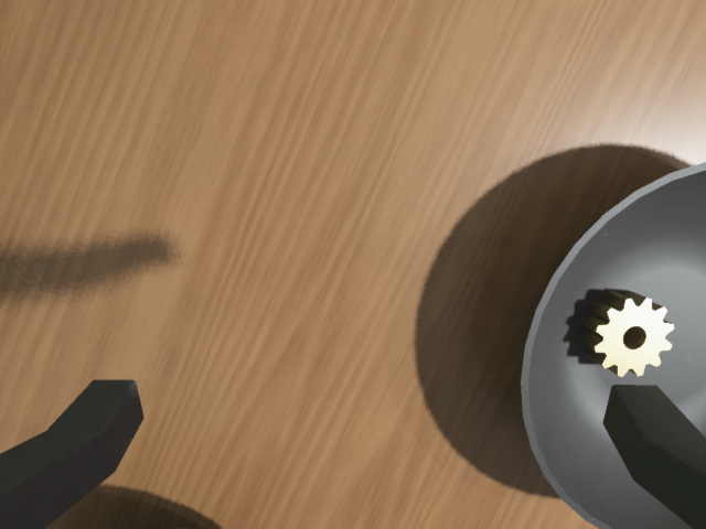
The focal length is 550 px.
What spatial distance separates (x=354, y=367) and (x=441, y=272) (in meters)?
0.06

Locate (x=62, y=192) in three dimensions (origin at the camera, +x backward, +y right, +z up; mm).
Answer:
(-220, -117, 29)

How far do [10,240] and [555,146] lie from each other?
0.23 metres

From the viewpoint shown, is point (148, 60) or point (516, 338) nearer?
point (148, 60)

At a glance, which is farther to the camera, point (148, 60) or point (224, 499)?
point (224, 499)

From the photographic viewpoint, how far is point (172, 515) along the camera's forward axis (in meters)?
0.25

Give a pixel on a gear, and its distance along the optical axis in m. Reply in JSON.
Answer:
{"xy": [635, 338], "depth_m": 0.245}

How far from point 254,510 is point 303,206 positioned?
145 millimetres

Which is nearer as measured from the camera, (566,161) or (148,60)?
(148,60)

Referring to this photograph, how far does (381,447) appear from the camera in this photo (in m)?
0.26

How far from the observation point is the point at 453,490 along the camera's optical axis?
265 mm

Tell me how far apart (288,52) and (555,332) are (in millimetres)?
165

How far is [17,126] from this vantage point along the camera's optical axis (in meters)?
0.21

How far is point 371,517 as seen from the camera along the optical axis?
0.26m

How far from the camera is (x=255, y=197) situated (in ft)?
0.75

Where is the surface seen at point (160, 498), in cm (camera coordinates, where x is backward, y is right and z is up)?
(-25.0, -8.8, -10.7)

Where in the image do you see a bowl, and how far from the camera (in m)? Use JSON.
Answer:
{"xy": [576, 384], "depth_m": 0.255}

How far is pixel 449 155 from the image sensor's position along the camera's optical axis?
23.3 cm

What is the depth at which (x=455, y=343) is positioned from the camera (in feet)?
0.82
